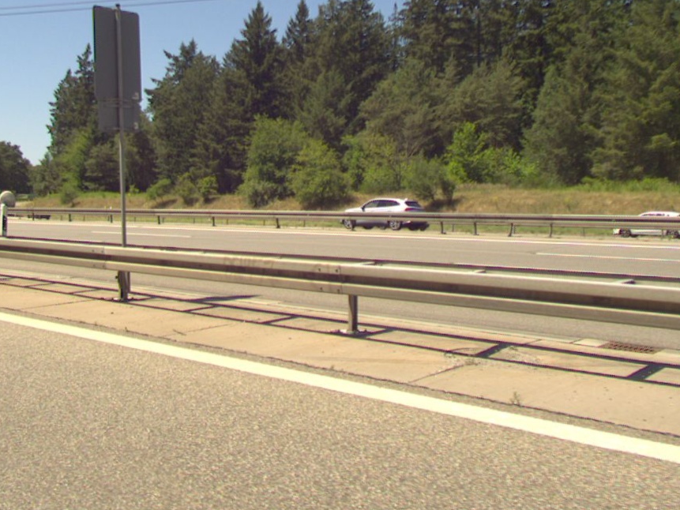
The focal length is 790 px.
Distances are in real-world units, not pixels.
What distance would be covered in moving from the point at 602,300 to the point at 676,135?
70.9 meters

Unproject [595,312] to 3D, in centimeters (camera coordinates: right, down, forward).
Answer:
(195, 42, 651)

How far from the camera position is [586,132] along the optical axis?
253 feet

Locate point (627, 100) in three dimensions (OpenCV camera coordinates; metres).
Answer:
(25.51, -13.62, 74.04)

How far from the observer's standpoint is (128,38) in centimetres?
1063

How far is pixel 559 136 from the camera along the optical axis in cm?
8032

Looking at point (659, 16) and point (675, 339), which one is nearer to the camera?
point (675, 339)

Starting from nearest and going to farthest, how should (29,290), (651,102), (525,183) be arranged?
(29,290) < (651,102) < (525,183)

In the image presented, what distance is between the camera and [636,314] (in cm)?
634

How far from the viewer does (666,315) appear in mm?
6184

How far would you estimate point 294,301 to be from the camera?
10752 mm

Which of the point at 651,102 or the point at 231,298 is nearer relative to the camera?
the point at 231,298

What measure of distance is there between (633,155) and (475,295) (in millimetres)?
72888

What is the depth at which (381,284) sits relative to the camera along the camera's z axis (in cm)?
759

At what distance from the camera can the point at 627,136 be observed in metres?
73.2

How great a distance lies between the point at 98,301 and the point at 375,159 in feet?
229

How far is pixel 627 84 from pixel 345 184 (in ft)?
86.5

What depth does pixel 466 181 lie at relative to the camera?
7740 centimetres

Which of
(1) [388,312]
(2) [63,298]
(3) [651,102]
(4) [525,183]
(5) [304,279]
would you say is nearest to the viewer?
(5) [304,279]

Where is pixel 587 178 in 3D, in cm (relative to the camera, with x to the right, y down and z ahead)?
(2278, -715, 7715)

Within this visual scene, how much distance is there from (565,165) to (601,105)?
25.8 feet

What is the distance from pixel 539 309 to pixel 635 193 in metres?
61.3

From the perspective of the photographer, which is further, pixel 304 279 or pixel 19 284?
pixel 19 284
